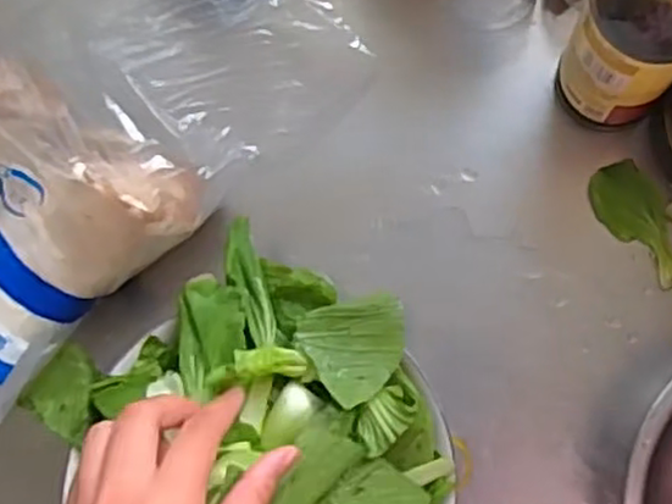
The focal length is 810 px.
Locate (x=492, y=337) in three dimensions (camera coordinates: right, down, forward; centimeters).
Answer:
(9.7, 5.1, 49.5)

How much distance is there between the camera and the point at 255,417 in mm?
439

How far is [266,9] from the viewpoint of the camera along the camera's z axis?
0.415 m

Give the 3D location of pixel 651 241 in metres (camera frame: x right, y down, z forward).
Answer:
(0.190, -0.006, 0.466)

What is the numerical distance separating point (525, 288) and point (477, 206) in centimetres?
5.9

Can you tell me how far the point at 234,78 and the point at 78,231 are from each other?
10.8cm

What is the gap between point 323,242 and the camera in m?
0.521

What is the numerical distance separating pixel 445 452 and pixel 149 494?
0.524 feet

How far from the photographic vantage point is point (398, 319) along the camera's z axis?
0.435 meters

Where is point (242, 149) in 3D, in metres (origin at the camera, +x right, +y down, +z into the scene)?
(-0.048, -0.056, 0.440)

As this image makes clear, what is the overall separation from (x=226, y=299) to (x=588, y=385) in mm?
215

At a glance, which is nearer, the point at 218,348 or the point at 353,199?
the point at 218,348

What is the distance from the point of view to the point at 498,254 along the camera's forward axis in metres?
0.500

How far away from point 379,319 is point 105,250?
143 mm

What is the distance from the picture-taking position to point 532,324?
0.488m

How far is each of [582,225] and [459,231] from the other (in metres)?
0.077

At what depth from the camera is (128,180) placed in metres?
0.422

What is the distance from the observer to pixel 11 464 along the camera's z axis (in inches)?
21.08

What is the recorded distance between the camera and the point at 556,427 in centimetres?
47.8
